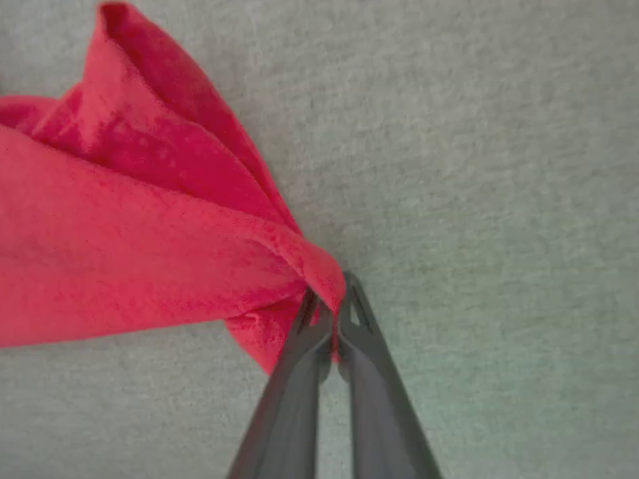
From where the picture was taken, the point at column 560, row 260 is about 10.5 cm away.
Relative to the camera, the point at column 463, row 335 sits at a depth of 11.6 cm.
From the viewpoint of this photo, the point at column 502, row 207 is 10.4 cm away.
The point at column 554, row 410 and the point at column 210, row 303 are 12.8 cm apart.
The point at column 554, row 410 sits 11.6 cm from the camera.
